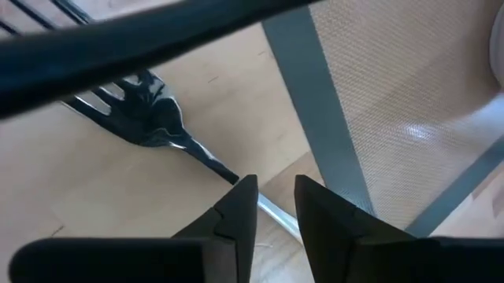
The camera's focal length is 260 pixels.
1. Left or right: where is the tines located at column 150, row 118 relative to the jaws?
Left
